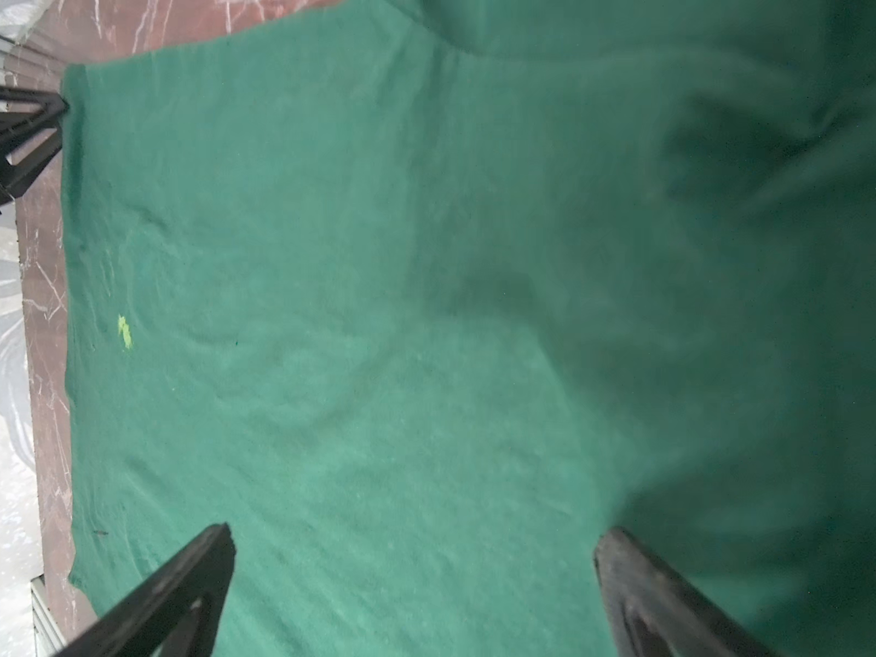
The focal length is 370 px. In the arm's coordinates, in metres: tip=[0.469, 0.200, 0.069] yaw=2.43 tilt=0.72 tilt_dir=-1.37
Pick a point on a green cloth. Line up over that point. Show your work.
Green cloth: pixel (519, 268)
Going straight down, the gripper lands at: (487, 467)
Gap right in the picture ≈ 0.012 m
Gap up in the picture ≈ 0.069 m
Picture right, in the arm's axes = (cos(yaw), sin(yaw)) = (cos(2.43), sin(2.43)) = (-0.757, 0.653)
Picture up, in the arm's axes = (-sin(yaw), cos(yaw)) = (-0.653, -0.757)
Move = gap right × picture right + gap up × picture up = 0.012 × (-0.757, 0.653) + 0.069 × (-0.653, -0.757) = (-0.054, -0.044) m
Target = tip + move = (0.469, 0.200) + (-0.054, -0.044) = (0.415, 0.156) m
Distance to move = √((-0.054)² + (-0.044)²) = 0.070 m
Lined up already (within 0.02 m)? 0.070 ≥ 0.02, so no
